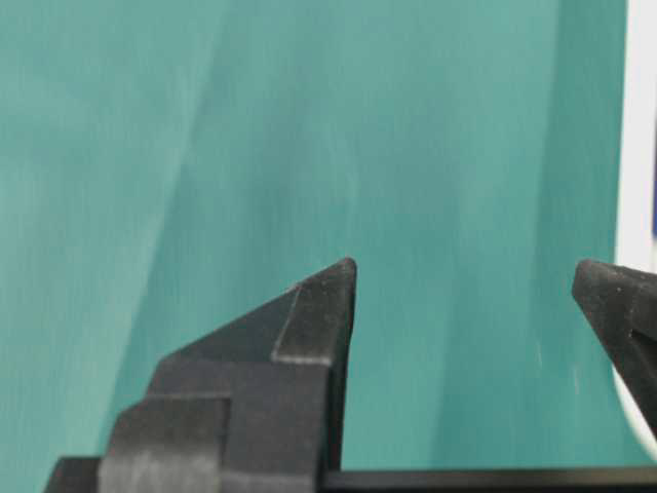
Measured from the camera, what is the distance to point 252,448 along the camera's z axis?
80mm

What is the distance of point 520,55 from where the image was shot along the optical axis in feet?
0.970

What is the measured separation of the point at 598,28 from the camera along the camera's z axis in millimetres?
307

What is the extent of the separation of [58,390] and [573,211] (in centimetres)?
21.2

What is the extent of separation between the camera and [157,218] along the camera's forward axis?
0.248 metres

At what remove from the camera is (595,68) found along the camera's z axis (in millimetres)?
301

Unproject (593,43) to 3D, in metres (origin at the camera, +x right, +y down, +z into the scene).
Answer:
(0.123, -0.097, 0.305)

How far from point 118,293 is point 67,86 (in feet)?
0.275

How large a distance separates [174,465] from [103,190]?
18.8 centimetres

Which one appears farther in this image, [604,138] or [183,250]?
[604,138]

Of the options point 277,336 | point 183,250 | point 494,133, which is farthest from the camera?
point 494,133

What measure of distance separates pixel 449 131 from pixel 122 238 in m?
0.139

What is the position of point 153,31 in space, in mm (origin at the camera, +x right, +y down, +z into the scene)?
(-69, -90, 268)

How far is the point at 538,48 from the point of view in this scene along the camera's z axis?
11.74 inches

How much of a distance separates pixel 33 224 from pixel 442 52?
18.1cm

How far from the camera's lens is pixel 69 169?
248 mm

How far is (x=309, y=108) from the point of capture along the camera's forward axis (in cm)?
27.1

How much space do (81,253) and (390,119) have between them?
13.2cm

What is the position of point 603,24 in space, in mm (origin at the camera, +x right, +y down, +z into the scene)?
(129, -107, 308)

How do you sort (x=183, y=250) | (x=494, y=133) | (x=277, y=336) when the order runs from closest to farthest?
(x=277, y=336) < (x=183, y=250) < (x=494, y=133)

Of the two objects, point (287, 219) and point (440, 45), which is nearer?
point (287, 219)

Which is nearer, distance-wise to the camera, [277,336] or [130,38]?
[277,336]

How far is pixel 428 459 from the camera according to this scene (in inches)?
9.51
